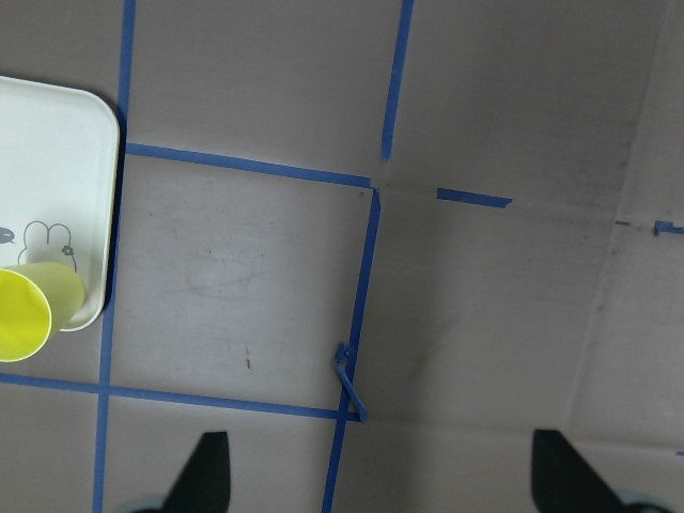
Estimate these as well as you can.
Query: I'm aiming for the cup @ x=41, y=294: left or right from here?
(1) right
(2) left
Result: 2
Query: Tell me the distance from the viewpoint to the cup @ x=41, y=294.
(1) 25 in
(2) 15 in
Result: 2
